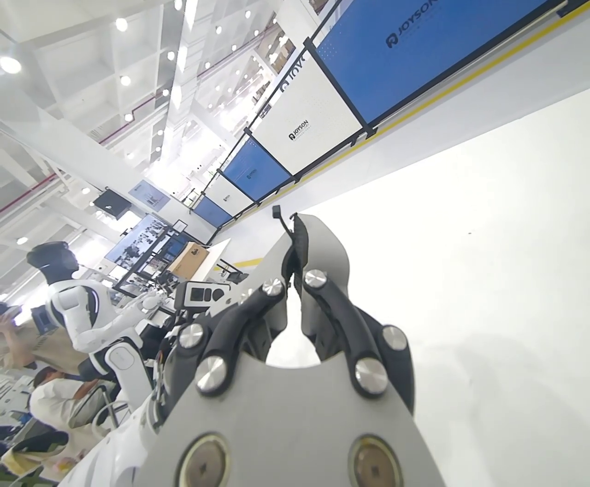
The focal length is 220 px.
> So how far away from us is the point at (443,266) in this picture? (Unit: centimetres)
28.5 cm
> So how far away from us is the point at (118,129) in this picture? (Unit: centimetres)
482.8 cm
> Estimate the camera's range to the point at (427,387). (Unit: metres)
0.219 m
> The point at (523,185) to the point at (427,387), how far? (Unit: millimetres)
278 mm
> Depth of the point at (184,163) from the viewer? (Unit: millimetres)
5237 mm
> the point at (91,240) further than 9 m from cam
nope
